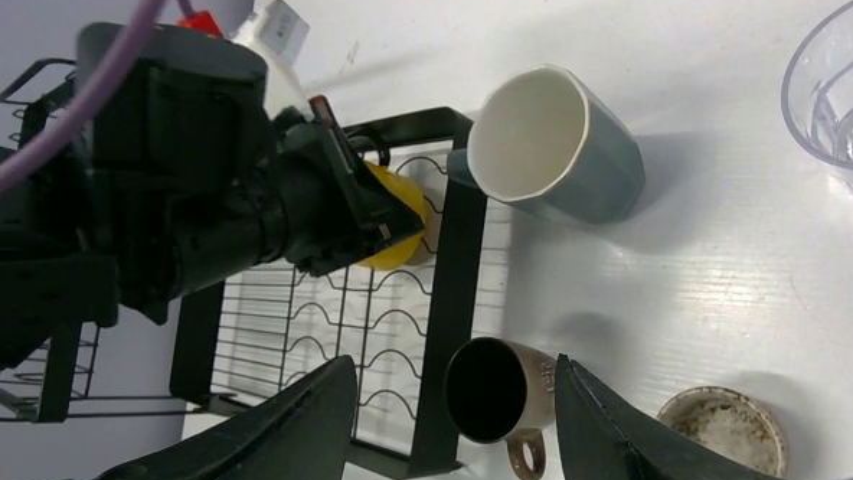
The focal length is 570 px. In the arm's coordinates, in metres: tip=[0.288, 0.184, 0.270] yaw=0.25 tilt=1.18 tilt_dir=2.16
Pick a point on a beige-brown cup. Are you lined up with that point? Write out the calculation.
Beige-brown cup: pixel (497, 379)
Spot straight below the gripper: (713, 389)
Offset right in the image ~ -0.141 m
Offset up in the image ~ 0.009 m
Image right, in the arm's axes = (cos(yaw), sin(yaw)) = (cos(0.25), sin(0.25)) = (0.969, 0.247)
Image up, in the arm's axes = (-sin(yaw), cos(yaw)) = (-0.247, 0.969)
Move = offset right * image right + offset up * image up = -0.141 * (0.969, 0.247) + 0.009 * (-0.247, 0.969) = (-0.139, -0.026) m
New position = tip + move = (0.288, 0.184) + (-0.139, -0.026) = (0.149, 0.158) m
Distance to move = sqrt((-0.139)**2 + (-0.026)**2) = 0.141 m
Lined up (within 0.02 m)? 0.141 >= 0.02, so no
